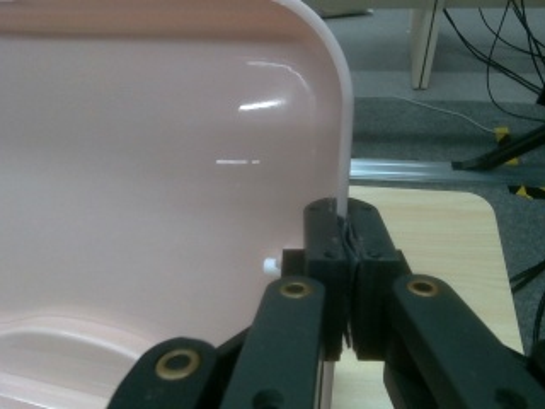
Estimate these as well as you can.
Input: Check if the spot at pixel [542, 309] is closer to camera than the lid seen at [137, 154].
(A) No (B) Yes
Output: A
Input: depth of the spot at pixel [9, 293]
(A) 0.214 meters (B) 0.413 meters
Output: A
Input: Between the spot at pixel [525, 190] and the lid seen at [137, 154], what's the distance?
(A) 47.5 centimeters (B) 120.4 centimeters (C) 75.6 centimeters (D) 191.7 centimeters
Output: B
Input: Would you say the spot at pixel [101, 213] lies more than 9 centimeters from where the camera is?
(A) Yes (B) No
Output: A
